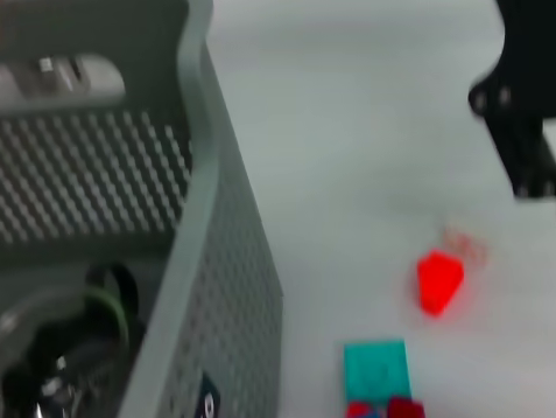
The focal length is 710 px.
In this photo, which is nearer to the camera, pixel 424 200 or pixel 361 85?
pixel 424 200

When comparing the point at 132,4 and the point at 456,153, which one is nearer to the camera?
the point at 132,4

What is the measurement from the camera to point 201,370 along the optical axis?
0.810ft

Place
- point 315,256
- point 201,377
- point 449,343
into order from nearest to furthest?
point 201,377, point 449,343, point 315,256

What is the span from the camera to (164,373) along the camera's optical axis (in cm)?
20.1

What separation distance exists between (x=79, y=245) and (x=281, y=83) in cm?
21.5

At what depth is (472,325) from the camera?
0.369 meters

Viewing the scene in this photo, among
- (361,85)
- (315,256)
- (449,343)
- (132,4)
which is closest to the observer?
(132,4)

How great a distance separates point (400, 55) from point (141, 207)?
0.841 feet

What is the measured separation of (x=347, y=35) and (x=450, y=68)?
0.104 m

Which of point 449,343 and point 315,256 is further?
point 315,256

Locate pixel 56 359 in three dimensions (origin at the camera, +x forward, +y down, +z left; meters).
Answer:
(0.343, 0.072, 0.106)

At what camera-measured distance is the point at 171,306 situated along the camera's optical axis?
218 mm

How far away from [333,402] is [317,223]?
0.126 meters

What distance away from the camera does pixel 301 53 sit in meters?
0.592

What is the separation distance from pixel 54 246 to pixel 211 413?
0.754 feet

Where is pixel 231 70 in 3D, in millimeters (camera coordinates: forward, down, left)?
(597, -116, 39)

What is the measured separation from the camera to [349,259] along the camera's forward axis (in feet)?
1.375

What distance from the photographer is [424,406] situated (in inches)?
13.50

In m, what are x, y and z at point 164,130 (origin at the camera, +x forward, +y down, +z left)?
(0.369, -0.041, 0.059)

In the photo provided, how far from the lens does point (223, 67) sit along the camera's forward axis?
603 millimetres

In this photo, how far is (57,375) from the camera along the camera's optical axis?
1.123 ft

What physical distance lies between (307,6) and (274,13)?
3.0cm
